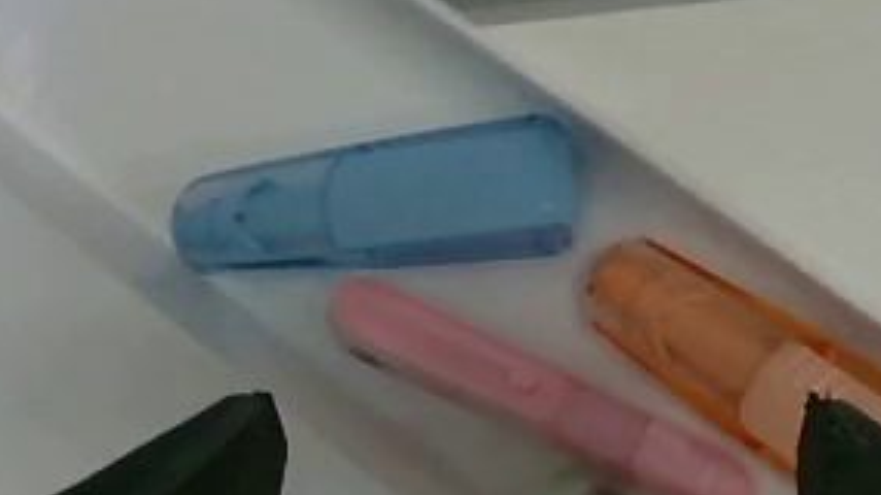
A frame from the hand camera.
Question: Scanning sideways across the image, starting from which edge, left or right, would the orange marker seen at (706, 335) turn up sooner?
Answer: right

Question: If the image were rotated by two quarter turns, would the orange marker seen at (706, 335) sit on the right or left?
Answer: left

